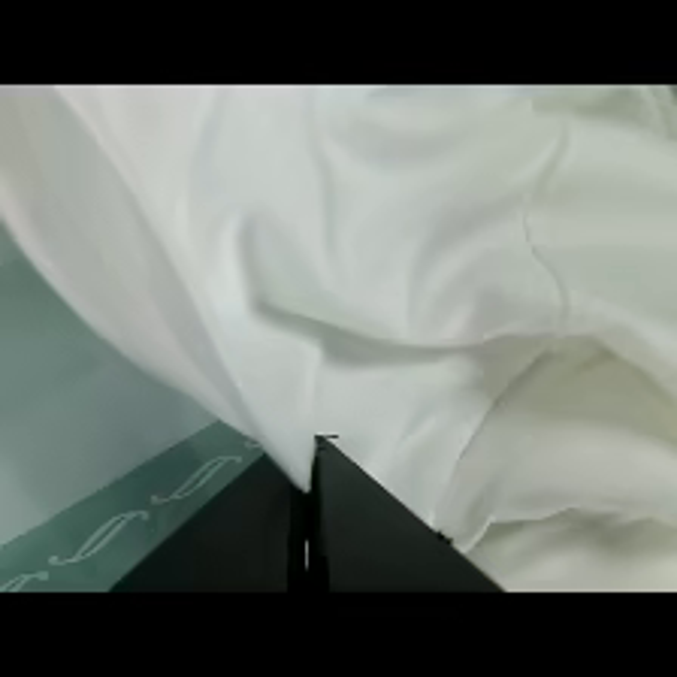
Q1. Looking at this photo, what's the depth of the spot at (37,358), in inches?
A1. Looks like 7.3in.

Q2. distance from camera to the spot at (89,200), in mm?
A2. Roughly 171mm from the viewpoint.

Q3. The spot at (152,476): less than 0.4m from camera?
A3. yes

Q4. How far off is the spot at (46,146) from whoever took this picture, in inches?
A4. Somewhere near 6.3in.

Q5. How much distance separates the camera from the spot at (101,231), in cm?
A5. I'd say 17.6cm.

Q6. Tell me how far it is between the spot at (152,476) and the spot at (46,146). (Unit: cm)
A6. It comes to 10.8cm.

